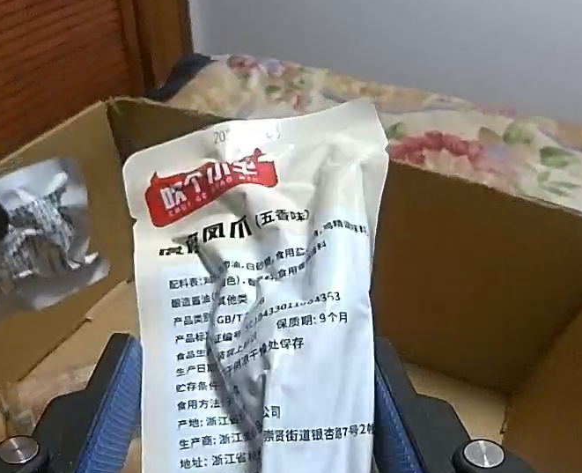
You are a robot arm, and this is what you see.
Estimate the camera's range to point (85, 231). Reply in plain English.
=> The depth of point (85, 231) is 7.5 inches.
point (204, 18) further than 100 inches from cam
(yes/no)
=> no
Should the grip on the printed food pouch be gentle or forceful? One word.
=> Gentle
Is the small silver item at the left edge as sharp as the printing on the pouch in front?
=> No, the silver item looks blurrier than the pouch's printing.
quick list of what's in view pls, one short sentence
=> A white printed food pouch, a silver packet, an open cardboard box, floral fabric and two blue-padded gripper fingers.
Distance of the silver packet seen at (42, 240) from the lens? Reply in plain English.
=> The silver packet seen at (42, 240) appears at a camera distance of 6.9 inches.
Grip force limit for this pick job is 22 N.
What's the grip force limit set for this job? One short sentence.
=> The grip force limit is 22 N.
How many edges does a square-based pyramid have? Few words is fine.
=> Eight edges
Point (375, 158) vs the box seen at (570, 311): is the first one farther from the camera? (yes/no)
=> no
